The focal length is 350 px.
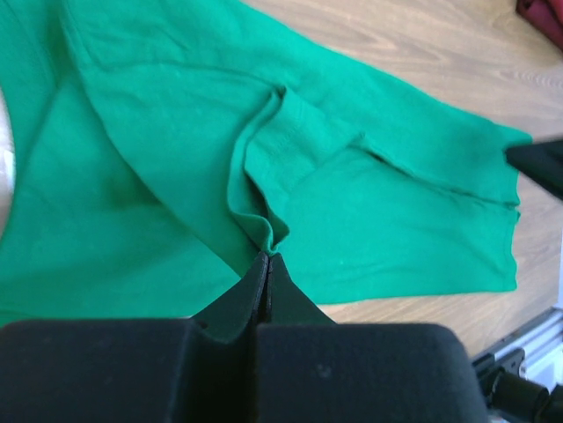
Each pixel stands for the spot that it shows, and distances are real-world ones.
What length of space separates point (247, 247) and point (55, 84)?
0.14 m

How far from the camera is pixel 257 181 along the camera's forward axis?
250 mm

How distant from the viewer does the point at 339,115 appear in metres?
0.30

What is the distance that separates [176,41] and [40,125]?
0.10 m

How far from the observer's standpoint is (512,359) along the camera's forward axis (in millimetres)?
551

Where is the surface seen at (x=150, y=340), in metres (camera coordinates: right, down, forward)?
(-0.013, 0.012, 0.032)

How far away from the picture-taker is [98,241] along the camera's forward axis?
0.20 metres

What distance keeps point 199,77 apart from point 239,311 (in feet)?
0.64

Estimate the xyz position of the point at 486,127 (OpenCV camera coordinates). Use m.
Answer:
(0.263, -0.115, 0.444)

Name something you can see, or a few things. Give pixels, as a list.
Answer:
- green cloth (268, 236)

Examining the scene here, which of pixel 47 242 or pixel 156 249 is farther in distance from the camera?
pixel 156 249

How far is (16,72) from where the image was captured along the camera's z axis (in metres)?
0.18

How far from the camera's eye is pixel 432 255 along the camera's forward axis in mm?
404

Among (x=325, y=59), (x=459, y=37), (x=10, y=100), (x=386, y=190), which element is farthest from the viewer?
(x=459, y=37)

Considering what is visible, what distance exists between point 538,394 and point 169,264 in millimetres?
546

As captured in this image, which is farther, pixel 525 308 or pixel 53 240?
pixel 525 308

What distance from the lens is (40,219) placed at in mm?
186

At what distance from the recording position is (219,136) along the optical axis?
0.788 ft
